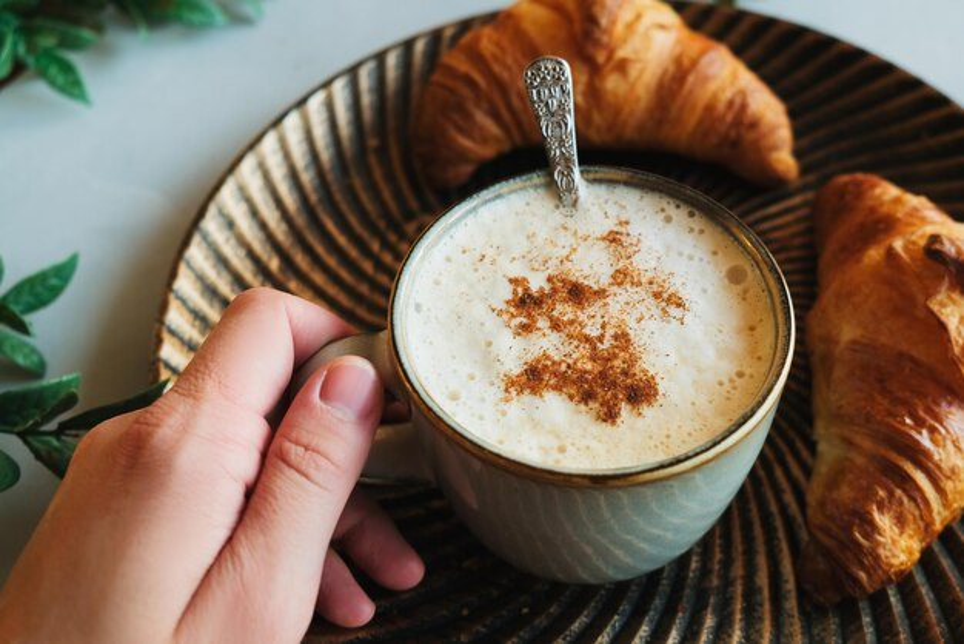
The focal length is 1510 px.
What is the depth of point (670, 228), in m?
0.37
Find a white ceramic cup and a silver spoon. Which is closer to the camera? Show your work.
White ceramic cup: at (548, 495), depth ≈ 32.3 cm
Silver spoon: at (556, 122), depth ≈ 37.2 cm
Compare the depths: 32.3 < 37.2
Closer: white ceramic cup
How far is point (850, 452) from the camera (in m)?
0.37
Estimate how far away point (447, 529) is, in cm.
38.6
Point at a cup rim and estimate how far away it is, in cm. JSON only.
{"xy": [629, 470], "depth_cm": 31.6}
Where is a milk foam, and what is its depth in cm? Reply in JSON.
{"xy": [670, 347], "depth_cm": 34.7}
